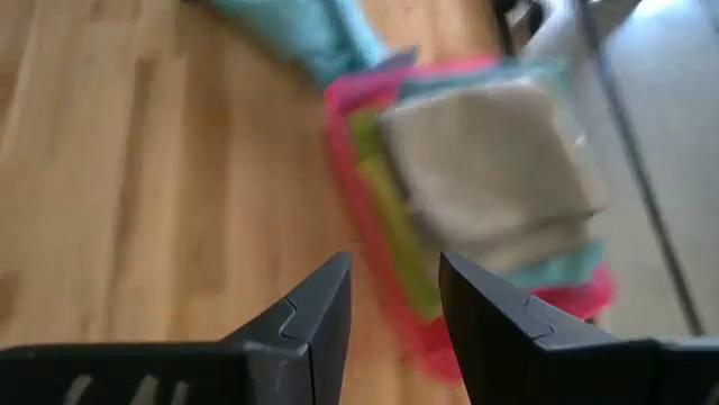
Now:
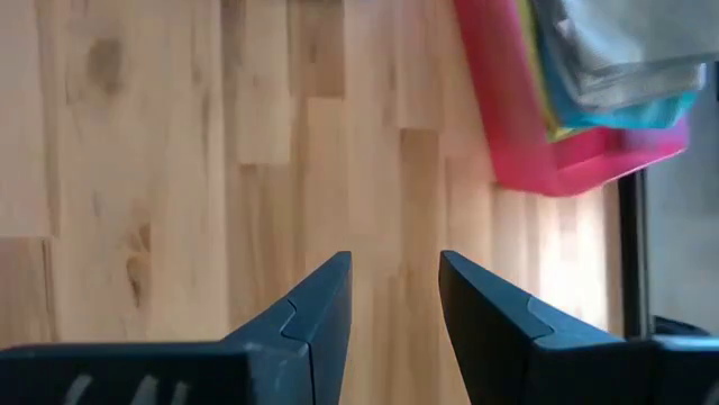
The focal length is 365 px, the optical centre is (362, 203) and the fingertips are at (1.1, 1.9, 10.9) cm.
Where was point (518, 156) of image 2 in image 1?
[410, 334]
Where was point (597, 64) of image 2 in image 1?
[460, 239]
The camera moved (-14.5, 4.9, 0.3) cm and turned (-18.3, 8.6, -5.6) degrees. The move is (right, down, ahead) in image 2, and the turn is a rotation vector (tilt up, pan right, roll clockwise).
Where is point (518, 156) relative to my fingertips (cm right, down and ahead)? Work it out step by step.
In image 1: (410, 334)
Lens distortion: small
Without the rotation = (410, 334) rotated by (18.3, -8.6, 5.6) degrees = (347, 213)
Shift in x = 347 - 518 = -171 px
Pixels from centre = 347 - 362 = -15 px
Depth = (focal length × move right - pixels from centre × move ahead) / shift = (365 × (-14.5) - (-15) × 0.3) / (-171) = (-5292.5 - (-4.5)) / (-171) = -5288 / (-171) = 30.9 cm
Right of the camera = (x - centre x) × depth / focal length = (518 - 362) × 30.9 / 365 = 13.2 cm
Down from the camera = (y - centre y) × depth / focal length = (156 - 203) × 30.9 / 365 = -4.0 cm
From the fingertips = (right, down, depth) - fingertips = (13.2, -4.0, 30.9) - (1.1, 1.9, 10.9) = (12.1, -5.9, 20.0) cm
Between the fingers? no
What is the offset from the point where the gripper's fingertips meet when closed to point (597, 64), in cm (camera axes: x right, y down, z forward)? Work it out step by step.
In image 1: (460, 239)
Lens distortion: small
Without the rotation = (460, 239) rotated by (18.3, -8.6, 5.6) degrees = (406, 128)
Shift in x = 406 - 597 = -191 px
Pixels from centre = 406 - 362 = 44 px
Depth = (focal length × move right - pixels from centre × move ahead) / shift = (365 × (-14.5) - 44 × 0.3) / (-191) = (-5292.5 - 13.2) / (-191) = -5305.7 / (-191) = 27.8 cm
Right of the camera ≈ 18.2 cm
Down from the camera ≈ -10.7 cm
From the fingertips = (right, down, depth) - fingertips = (18.2, -10.7, 27.8) - (1.1, 1.9, 10.9) = (17.1, -12.6, 16.9) cm
Between the fingers? no
